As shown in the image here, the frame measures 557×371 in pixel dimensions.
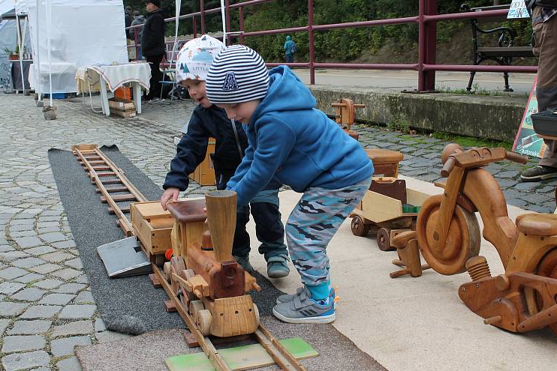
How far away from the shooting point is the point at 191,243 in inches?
129

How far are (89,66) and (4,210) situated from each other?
7502 mm

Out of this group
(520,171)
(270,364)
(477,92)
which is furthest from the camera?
(477,92)

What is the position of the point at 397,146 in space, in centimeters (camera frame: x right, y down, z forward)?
(135, -44, 739)

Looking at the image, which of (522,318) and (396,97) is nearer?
(522,318)

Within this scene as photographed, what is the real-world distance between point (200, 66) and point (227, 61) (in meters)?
0.54

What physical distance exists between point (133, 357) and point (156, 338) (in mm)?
207

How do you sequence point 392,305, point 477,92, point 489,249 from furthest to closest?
point 477,92 → point 489,249 → point 392,305

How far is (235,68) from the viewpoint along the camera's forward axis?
9.17 feet

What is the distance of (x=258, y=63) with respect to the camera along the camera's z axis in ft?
9.39

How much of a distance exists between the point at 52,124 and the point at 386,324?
954 centimetres

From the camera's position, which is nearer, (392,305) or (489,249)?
(392,305)

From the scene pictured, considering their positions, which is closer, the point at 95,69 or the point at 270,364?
the point at 270,364

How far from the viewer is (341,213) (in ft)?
10.1

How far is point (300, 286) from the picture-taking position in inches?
141

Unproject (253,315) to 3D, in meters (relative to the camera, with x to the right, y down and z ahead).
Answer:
(-0.11, 0.57, 2.86)

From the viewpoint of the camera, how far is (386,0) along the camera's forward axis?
1137 inches

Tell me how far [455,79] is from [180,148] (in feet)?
42.0

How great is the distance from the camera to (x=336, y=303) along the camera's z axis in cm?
333

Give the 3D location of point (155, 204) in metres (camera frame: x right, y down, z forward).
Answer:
(-0.80, 0.12, 4.22)

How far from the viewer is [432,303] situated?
10.8ft

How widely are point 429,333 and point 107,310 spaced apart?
5.14 feet

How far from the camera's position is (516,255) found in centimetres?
285
